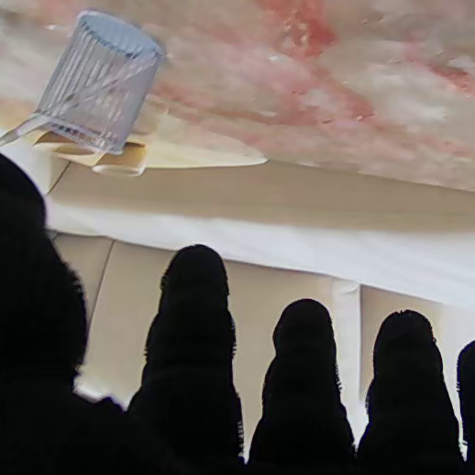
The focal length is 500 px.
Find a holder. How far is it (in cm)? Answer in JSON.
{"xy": [100, 82], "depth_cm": 45.9}
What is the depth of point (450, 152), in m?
0.476
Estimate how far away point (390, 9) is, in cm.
29.1
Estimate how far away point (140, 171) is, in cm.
85.6
